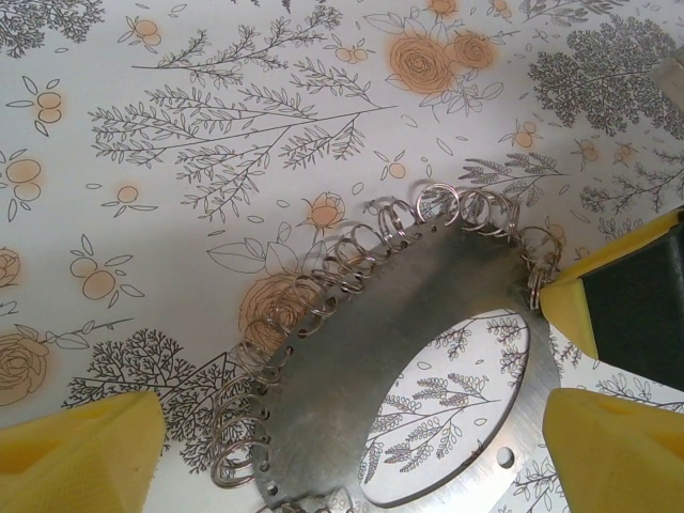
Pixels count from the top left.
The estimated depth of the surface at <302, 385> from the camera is 7.1 inches.
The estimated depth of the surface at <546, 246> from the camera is 9.2 inches.
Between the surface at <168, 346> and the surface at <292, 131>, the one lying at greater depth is the surface at <292, 131>.
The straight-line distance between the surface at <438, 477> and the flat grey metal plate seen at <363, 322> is 3.0 inches.
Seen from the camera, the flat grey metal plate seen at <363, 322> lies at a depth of 7.6 inches.
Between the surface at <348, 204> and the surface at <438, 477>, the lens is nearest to the surface at <438, 477>.
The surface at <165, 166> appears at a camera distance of 7.7 inches.
